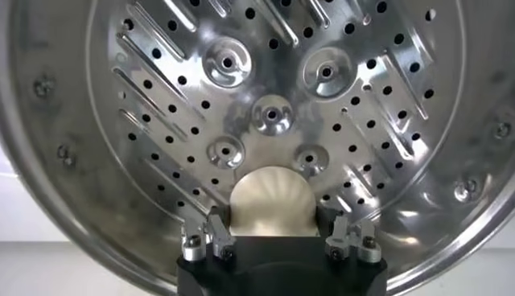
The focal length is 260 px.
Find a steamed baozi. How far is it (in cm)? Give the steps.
Location: (270, 201)
Edge pixels: (229, 201), (315, 201)
Apparent span = 315 − 229 = 86 px
Real span ≈ 7.6 cm
Depth = focal length × real span ÷ apparent span = 260 × 7.6 ÷ 86 = 23.0 cm
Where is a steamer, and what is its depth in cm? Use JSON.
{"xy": [105, 104], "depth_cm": 20.7}
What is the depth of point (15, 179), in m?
0.405
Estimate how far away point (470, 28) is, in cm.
16.9
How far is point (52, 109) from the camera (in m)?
0.166
